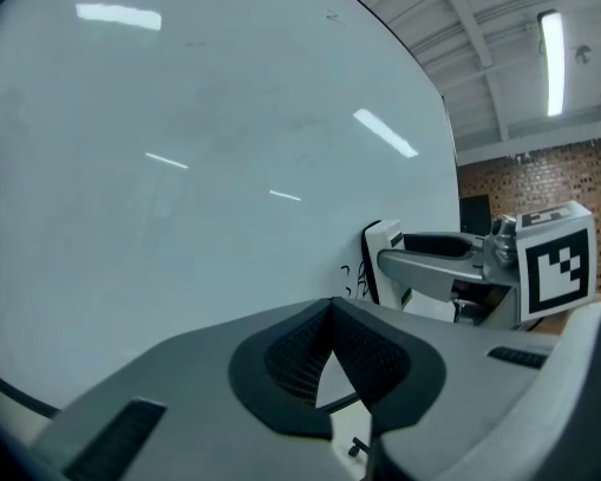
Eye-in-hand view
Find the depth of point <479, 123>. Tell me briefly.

Estimated at 47.4 inches.

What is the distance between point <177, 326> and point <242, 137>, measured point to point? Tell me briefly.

~6.0 inches

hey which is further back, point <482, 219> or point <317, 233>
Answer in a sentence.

It would be point <482, 219>.

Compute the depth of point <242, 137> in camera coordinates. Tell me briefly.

Maybe 5.2 inches.

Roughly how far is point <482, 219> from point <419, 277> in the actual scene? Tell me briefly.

Approximately 70.5 inches.

